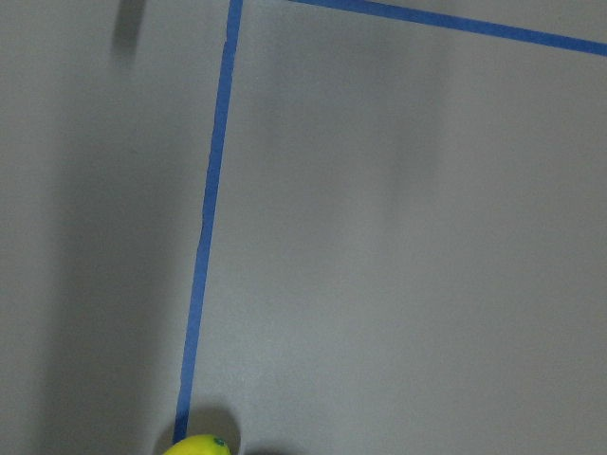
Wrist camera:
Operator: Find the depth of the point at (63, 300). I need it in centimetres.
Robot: 34.0 centimetres.
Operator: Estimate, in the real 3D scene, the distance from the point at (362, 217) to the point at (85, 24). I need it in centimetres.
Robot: 25.9 centimetres.
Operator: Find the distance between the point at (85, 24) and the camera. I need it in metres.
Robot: 0.331 metres.
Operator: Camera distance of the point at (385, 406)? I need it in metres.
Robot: 0.362 metres.
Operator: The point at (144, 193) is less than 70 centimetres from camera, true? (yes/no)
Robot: Yes.
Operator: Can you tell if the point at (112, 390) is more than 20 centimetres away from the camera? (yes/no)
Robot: Yes.
